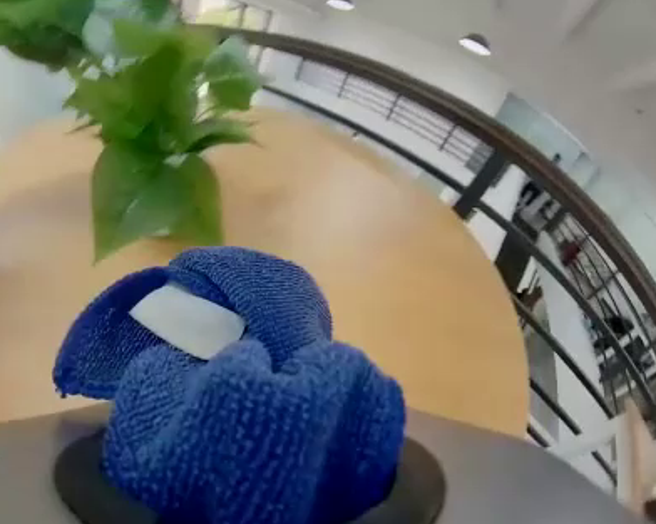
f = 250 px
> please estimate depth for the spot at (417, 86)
Roughly 73.6 cm from the viewpoint.
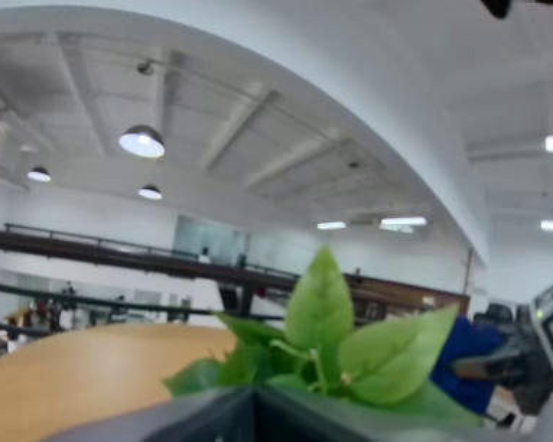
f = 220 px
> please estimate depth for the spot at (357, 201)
Roughly 616.3 cm from the viewpoint.
